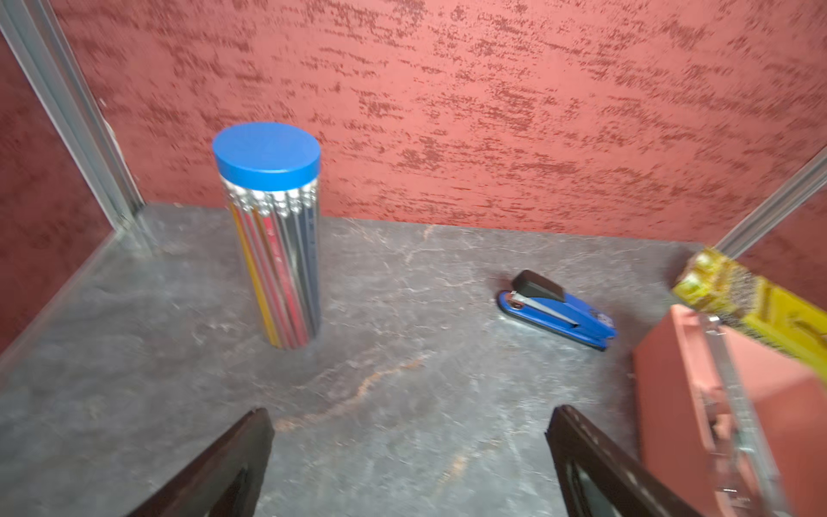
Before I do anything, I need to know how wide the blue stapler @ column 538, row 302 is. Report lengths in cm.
5.7 centimetres, roughly.
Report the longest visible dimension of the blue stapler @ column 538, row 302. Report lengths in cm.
It measures roughly 14.4 centimetres.
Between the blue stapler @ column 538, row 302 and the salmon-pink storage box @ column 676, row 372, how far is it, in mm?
152 millimetres or so.
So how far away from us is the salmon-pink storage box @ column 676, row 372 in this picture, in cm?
31.3 centimetres from the camera.
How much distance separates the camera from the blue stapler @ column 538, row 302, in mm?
Depth: 397 millimetres.
